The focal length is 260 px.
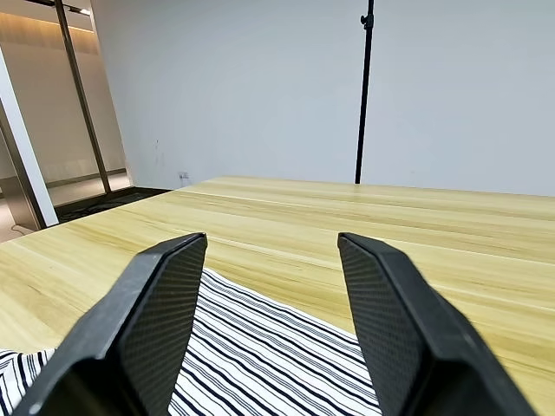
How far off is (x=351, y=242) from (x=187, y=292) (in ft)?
0.184

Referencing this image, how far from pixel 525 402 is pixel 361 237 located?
0.054 metres

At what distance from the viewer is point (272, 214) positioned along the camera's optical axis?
63.8cm

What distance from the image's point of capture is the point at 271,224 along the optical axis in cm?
57.4

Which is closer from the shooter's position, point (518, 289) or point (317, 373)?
point (317, 373)

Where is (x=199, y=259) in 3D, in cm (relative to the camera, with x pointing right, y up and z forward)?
(-2.8, -1.3, 9.6)

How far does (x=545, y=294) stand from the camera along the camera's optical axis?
311mm

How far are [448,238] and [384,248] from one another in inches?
18.45

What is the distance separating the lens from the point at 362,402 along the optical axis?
0.211 metres

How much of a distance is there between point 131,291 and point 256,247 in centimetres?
41.4

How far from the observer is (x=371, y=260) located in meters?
0.071

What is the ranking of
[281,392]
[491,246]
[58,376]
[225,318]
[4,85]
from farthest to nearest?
[4,85] > [491,246] > [225,318] > [281,392] > [58,376]

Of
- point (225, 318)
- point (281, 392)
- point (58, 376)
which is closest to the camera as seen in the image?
point (58, 376)

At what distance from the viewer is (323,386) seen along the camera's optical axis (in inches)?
8.84

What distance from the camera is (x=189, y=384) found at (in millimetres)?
235

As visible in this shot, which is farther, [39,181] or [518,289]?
[39,181]

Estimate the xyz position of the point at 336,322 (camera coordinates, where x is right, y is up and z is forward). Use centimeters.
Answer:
(6.5, -11.0, 29.0)

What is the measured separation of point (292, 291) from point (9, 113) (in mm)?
1723

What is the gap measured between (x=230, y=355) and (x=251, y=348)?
0.86 inches

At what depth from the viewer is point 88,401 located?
0.052 m

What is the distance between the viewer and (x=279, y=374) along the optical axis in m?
0.236

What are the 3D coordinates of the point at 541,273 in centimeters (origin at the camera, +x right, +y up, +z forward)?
(35.6, -6.8, 34.9)

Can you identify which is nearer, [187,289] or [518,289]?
[187,289]
